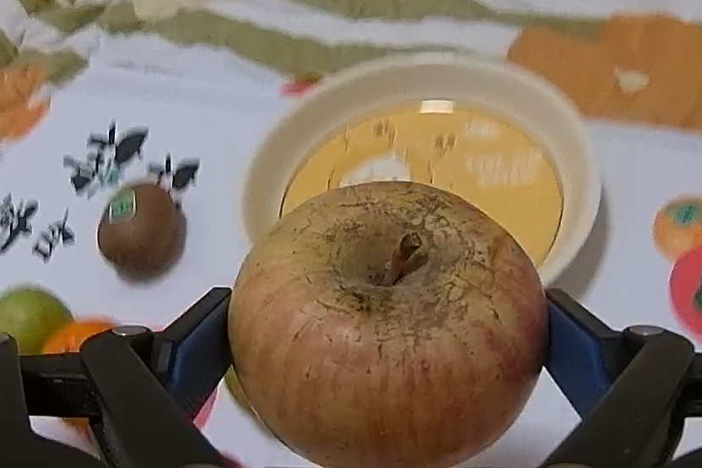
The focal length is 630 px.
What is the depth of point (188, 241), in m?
0.377
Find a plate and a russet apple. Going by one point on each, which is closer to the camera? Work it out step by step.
Plate: at (482, 130), depth ≈ 38.8 cm
Russet apple: at (388, 321), depth ≈ 10.7 cm
Compare the depths: 10.7 < 38.8
Closer: russet apple
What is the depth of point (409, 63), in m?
0.407
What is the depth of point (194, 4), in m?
0.943
